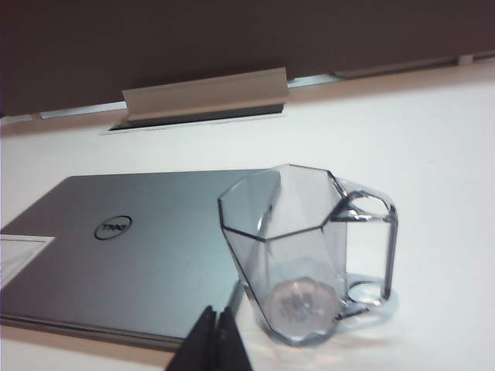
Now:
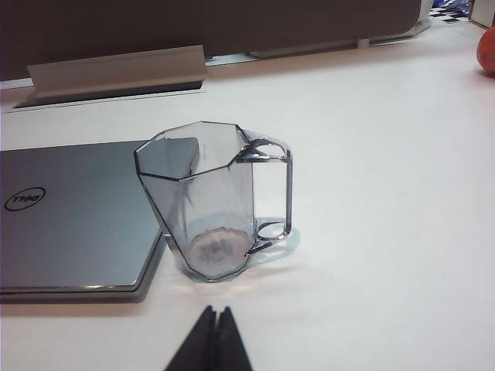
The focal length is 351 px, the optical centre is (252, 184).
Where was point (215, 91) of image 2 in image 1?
[297, 115]
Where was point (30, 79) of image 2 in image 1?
[124, 103]
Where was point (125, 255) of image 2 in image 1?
[203, 303]
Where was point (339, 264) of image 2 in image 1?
[451, 344]
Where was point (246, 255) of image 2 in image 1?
[334, 320]
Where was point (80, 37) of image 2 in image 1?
[169, 63]
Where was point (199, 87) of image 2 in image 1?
[280, 111]
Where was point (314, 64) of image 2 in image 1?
[407, 84]
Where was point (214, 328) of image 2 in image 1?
on the gripper
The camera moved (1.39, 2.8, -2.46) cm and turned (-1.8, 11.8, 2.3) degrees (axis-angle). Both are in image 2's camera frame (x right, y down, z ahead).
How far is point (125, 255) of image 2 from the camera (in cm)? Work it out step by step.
Match in image 1: (203, 303)
Lens distortion: small
Without the rotation = (203, 303) rotated by (1.8, -11.8, -2.3) degrees = (132, 300)
Shift in y = 300 - 255 = 45 px
Pixels from centre = 300 - 184 = 116 px
Depth = (focal length × move down - pixels from centre × move ahead) / shift = (351 × 2.8 - 116 × (-2.46)) / 45 = (982.8 - (-285.36)) / 45 = 1268.16 / 45 = 28.2 cm
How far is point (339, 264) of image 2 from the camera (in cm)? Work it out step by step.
Match in image 1: (451, 344)
Lens distortion: small
Without the rotation = (451, 344) rotated by (1.8, -11.8, -2.3) degrees = (368, 312)
Shift in y = 312 - 264 = 48 px
Pixels from centre = 312 - 184 = 128 px
Depth = (focal length × move down - pixels from centre × move ahead) / shift = (351 × 2.8 - 128 × (-2.46)) / 48 = (982.8 - (-314.88)) / 48 = 1297.68 / 48 = 27.0 cm
